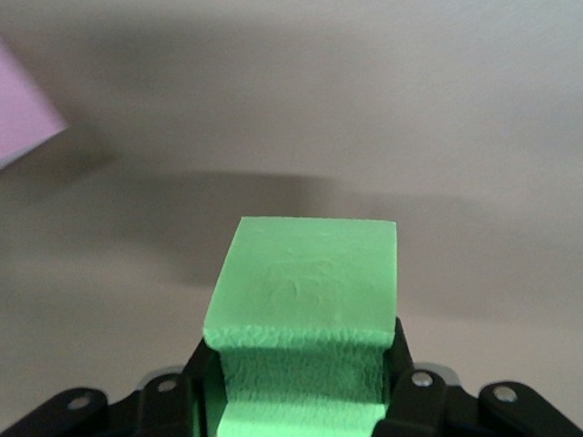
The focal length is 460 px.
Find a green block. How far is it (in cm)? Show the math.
Location: (301, 316)
Endpoints: (205, 334), (393, 334)
Size in pixels = 393 - 205 = 188 px
Actual size ≈ 5.3 cm
Depth = focal length · actual size / size in pixels = 460 · 5.3 / 188 = 13.0 cm
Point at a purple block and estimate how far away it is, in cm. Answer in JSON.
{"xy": [6, 116], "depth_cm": 20.4}
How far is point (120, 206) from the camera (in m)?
0.254
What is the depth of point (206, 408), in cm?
12.1
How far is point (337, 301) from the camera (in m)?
0.133
